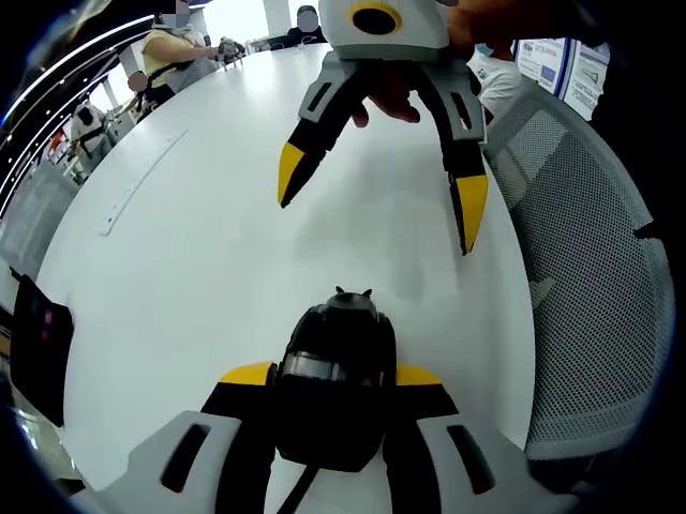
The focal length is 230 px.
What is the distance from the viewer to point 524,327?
0.149 metres

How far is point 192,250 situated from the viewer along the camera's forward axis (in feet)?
0.670

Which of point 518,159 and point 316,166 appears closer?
point 316,166

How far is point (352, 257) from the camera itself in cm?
19.1

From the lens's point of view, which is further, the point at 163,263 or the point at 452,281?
the point at 163,263

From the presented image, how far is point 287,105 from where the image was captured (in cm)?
36.7

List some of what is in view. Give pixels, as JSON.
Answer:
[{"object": "end hook", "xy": [351, 292]}]

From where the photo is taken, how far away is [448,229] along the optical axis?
201 mm

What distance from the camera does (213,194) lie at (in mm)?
244

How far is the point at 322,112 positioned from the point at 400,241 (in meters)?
0.126

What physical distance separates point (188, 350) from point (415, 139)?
0.373 m

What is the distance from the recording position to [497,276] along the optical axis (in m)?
0.175

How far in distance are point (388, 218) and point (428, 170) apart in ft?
0.326

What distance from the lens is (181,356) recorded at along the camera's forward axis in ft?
0.494

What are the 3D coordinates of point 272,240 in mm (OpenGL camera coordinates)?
(-60, 19, -204)

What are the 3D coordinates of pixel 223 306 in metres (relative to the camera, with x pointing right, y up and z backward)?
(-0.097, -0.039, -0.173)

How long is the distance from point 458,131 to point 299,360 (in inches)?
5.68

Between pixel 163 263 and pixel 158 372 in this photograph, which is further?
pixel 163 263
